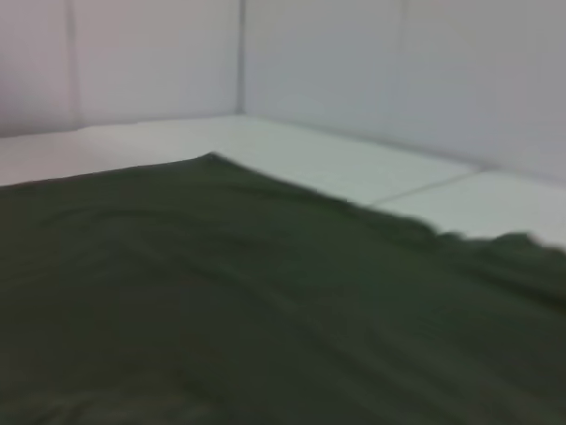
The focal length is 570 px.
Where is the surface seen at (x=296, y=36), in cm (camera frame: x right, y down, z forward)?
(2.6, -34.9, 114.1)

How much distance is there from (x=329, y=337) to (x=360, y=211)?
11.48 inches

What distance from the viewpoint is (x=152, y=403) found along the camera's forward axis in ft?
1.046

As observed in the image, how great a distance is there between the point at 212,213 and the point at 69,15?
1.759ft

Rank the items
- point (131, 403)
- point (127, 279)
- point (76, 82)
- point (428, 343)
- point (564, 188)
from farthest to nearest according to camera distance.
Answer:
point (76, 82) → point (564, 188) → point (127, 279) → point (428, 343) → point (131, 403)

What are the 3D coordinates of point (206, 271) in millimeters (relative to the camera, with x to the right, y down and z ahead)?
(-66, 51, 487)

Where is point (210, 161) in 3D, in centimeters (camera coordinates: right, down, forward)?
(-10.7, -7.5, 83.4)

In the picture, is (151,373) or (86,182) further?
(86,182)

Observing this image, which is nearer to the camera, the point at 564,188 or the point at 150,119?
the point at 564,188

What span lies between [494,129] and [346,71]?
11.85 inches

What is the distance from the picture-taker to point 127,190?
0.685 meters

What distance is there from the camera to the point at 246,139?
1.037 metres

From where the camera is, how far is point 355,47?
1065 mm

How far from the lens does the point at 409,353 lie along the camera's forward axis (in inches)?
15.23

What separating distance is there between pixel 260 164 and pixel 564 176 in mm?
461

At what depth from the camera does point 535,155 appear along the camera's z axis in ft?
2.946

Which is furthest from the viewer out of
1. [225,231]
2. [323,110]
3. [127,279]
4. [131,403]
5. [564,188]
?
[323,110]

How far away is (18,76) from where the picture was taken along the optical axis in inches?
36.25

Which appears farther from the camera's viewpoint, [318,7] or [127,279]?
[318,7]

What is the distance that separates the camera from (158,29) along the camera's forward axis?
3.534ft

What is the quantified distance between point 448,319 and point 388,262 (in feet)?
0.355

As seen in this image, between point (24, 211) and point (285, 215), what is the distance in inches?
10.76

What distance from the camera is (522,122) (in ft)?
2.955
